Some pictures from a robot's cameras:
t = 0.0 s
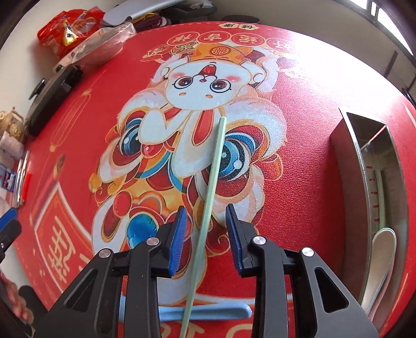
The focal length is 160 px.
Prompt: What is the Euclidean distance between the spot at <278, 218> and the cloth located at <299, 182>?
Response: 39 mm

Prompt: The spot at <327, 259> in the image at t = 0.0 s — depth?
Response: 98 mm

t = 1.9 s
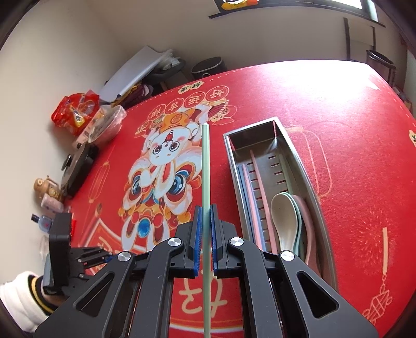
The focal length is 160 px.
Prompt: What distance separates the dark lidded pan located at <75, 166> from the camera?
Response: 490 mm

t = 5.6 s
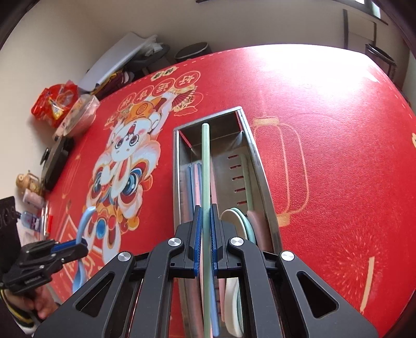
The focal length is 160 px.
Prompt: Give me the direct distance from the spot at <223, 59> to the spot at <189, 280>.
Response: 467 mm

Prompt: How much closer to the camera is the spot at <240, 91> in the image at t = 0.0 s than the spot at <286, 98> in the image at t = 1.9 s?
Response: 126 mm

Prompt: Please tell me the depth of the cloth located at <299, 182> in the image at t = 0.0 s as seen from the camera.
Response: 129 mm

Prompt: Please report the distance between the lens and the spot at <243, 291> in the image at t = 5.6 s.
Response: 52 mm

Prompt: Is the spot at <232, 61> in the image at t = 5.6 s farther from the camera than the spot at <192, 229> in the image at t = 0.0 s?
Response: Yes

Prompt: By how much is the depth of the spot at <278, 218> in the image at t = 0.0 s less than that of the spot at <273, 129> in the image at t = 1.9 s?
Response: 128 mm

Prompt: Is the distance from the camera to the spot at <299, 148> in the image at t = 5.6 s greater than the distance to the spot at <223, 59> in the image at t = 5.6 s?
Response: No

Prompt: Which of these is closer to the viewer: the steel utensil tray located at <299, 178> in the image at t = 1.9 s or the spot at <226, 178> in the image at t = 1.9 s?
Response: The steel utensil tray located at <299, 178> in the image at t = 1.9 s

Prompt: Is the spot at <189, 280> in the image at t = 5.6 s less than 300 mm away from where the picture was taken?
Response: Yes

